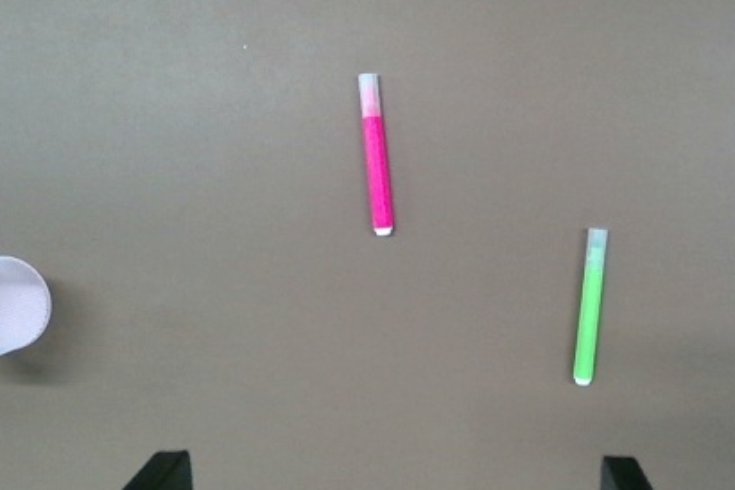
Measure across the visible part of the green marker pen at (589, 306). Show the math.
True span: about 13.2 cm
Edges: (582, 385), (597, 228)
Apparent span = sqrt((597 - 582)^2 + (385 - 228)^2) = 158 px
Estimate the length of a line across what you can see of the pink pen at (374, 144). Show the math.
True span: about 13.3 cm
Edges: (368, 73), (384, 236)
Apparent span = sqrt((384 - 368)^2 + (236 - 73)^2) = 164 px
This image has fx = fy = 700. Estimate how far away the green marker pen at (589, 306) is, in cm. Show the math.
Distance from the camera = focal length * true span / apparent span = 700 * 13.2 / 158 = 58.5 cm
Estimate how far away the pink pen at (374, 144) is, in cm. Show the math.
Distance from the camera = focal length * true span / apparent span = 700 * 13.3 / 164 = 56.8 cm
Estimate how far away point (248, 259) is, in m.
0.59
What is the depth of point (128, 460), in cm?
60.5
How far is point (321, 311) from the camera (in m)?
0.59
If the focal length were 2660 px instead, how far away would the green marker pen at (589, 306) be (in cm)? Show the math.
Distance from the camera = focal length * true span / apparent span = 2660 * 13.2 / 158 = 222.2 cm
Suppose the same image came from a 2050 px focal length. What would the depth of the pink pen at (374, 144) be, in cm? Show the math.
Distance from the camera = focal length * true span / apparent span = 2050 * 13.3 / 164 = 166.2 cm
